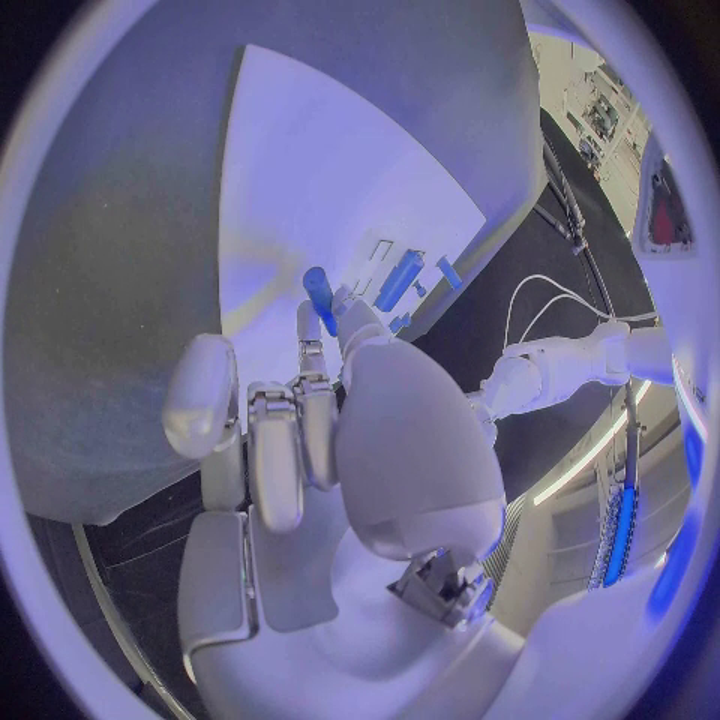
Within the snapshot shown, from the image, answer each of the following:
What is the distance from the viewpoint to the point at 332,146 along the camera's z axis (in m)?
0.08

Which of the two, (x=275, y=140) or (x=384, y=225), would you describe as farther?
(x=384, y=225)

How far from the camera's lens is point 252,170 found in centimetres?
6.7

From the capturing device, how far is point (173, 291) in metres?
0.08

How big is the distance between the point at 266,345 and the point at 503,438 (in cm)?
116.1

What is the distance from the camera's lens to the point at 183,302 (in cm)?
9.2

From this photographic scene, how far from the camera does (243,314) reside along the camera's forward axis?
0.428ft

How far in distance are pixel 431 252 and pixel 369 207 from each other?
0.473 feet

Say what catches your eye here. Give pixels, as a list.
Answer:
- small blue peg [317,290]

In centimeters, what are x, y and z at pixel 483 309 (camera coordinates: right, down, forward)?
(50.3, -15.5, 68.3)

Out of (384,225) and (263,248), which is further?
(384,225)

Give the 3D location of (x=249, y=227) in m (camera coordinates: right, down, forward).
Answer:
(-0.053, -0.054, 0.088)

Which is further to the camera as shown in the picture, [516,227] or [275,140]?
[516,227]

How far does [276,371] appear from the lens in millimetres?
232

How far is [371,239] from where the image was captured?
0.503 feet

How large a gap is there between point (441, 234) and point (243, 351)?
0.794 feet

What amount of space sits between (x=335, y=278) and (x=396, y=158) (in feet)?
0.29

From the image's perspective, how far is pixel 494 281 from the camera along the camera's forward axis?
0.62m
